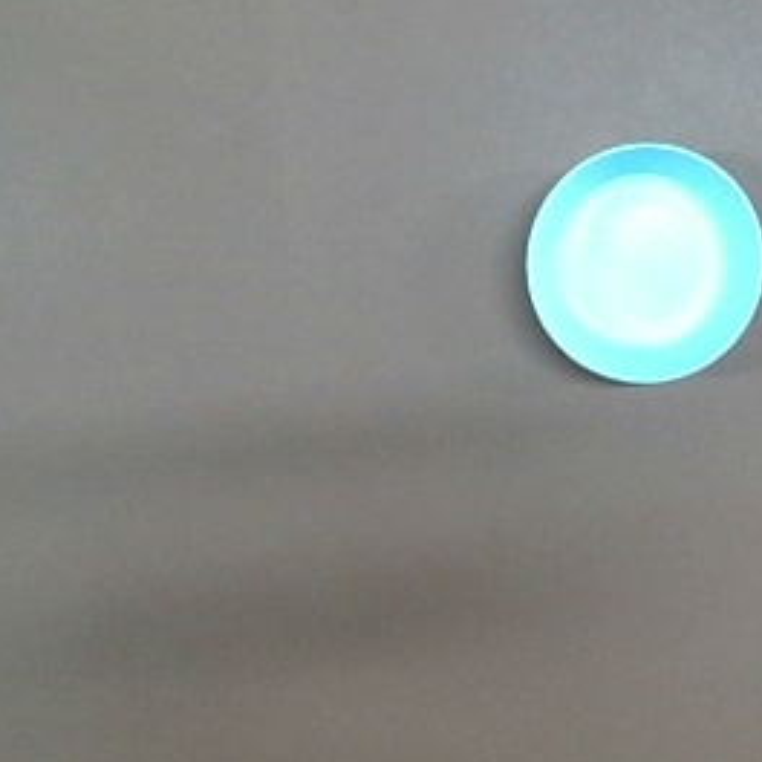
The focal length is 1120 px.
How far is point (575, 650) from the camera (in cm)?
64.1
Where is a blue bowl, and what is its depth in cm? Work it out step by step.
Location: (645, 264)
Edges: (559, 351), (732, 177)
Size in pixels = sqrt((732 - 559)**2 + (351 - 177)**2) = 245 px
Actual size ~ 12.5 cm
Distance from the camera = focal length * actual size / size in pixels = 1120 * 12.5 / 245 = 57.1 cm
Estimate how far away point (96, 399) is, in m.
0.623
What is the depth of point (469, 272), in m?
0.606
